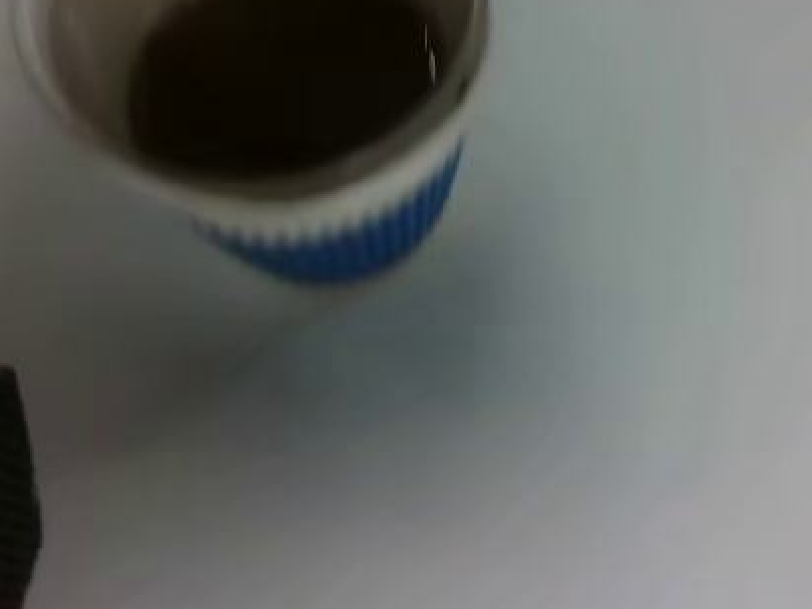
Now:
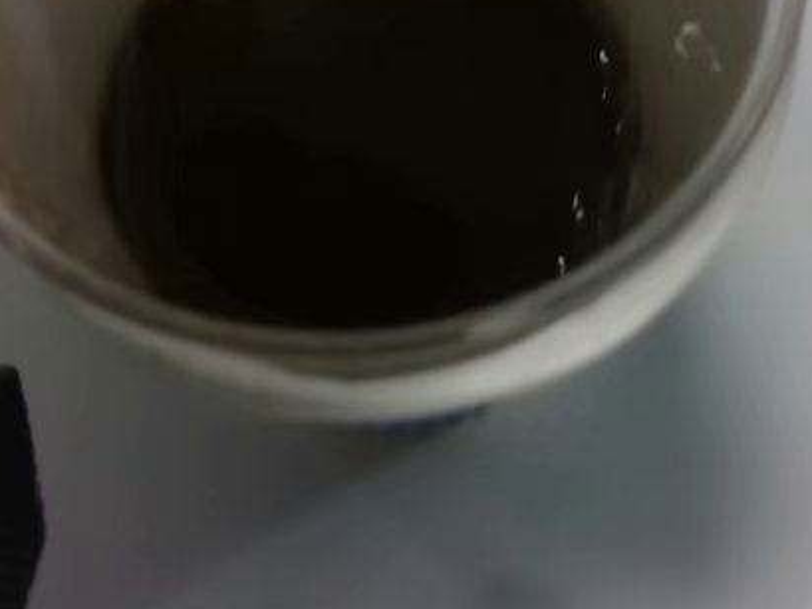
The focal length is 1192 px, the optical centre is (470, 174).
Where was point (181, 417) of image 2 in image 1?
[222, 271]
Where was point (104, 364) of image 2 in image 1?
[168, 244]
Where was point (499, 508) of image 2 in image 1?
[429, 302]
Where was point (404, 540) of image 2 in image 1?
[371, 327]
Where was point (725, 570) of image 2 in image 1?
[573, 321]
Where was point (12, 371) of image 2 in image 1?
on the gripper
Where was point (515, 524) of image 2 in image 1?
[439, 310]
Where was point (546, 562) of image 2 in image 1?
[461, 330]
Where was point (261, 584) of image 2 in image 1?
[284, 362]
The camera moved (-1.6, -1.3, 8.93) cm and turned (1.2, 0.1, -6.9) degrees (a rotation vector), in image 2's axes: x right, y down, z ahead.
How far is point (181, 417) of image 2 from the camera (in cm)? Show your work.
In image 1: (222, 271)
Lens distortion: small
Corrected for the turn = (222, 271) rotated by (-1.2, -0.1, 6.9) degrees = (208, 265)
Shift in y = 265 - 417 = -152 px
Pixels from centre = 265 - 174 = 91 px
Depth = (focal length * move down - pixels from centre * move ahead) / shift = (1192 * (-1.3) - 91 * 8.93) / (-152) = (-1549.6 - 812.63) / (-152) = -2362.23 / (-152) = 15.5 cm
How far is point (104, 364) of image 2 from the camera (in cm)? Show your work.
In image 1: (168, 244)
Lens distortion: small
Corrected for the turn = (168, 244) rotated by (-1.2, -0.1, 6.9) degrees = (158, 232)
Shift in y = 232 - 364 = -132 px
Pixels from centre = 232 - 174 = 58 px
Depth = (focal length * move down - pixels from centre * move ahead) / shift = (1192 * (-1.3) - 58 * 8.93) / (-132) = (-1549.6 - 517.94) / (-132) = -2067.54 / (-132) = 15.7 cm
